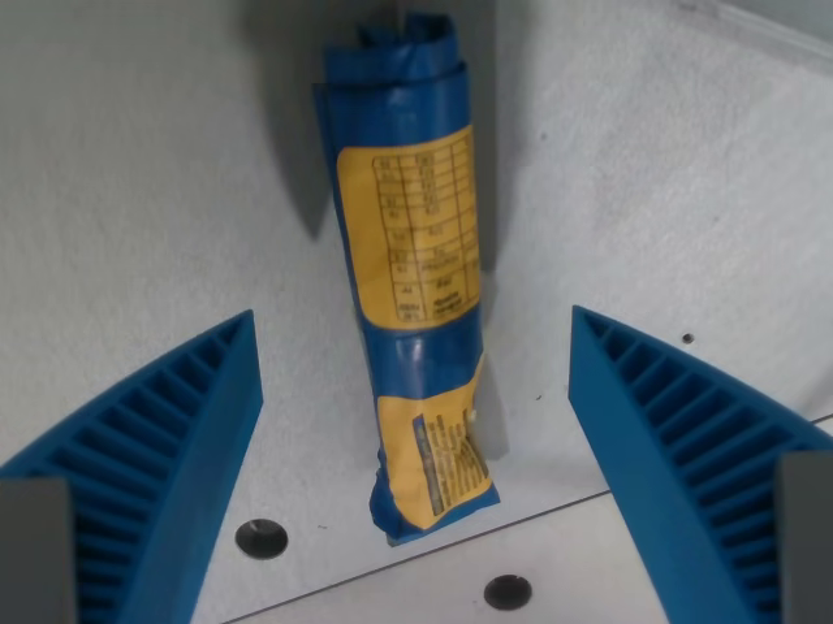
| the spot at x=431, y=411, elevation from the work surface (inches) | 1.3 |
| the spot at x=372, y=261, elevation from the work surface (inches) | 1.1 |
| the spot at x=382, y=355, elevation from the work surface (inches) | 1.1 |
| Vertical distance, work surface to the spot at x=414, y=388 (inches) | 1.3 |
